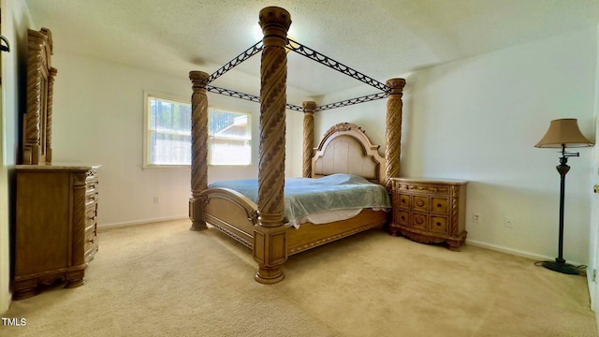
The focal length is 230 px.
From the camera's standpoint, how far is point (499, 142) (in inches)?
114

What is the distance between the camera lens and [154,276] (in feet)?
6.76

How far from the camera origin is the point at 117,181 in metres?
3.56

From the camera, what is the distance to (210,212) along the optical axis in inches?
128

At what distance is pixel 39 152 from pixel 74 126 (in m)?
1.43

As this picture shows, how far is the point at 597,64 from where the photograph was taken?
90.0 inches

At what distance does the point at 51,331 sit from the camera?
4.47 ft

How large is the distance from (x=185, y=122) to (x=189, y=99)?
420 millimetres

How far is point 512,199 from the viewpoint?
2795mm

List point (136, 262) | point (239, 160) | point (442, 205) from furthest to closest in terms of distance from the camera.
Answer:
point (239, 160), point (442, 205), point (136, 262)

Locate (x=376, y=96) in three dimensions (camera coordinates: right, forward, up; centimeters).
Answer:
(135, 398, 125)

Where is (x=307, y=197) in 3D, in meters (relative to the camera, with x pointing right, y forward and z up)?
(0.09, 2.49, -0.32)

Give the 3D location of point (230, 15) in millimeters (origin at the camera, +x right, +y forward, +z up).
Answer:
(-687, 2273, 1528)

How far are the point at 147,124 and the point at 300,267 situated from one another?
135 inches

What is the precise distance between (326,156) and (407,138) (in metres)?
1.58

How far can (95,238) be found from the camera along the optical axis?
2480 millimetres

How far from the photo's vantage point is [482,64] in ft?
9.88

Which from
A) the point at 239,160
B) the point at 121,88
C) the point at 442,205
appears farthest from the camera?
the point at 239,160

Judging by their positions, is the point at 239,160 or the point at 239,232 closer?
the point at 239,232

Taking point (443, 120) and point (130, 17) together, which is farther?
point (443, 120)

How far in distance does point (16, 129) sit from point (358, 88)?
450cm

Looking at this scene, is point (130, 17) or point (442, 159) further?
point (442, 159)

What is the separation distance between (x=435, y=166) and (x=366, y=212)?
4.37 ft
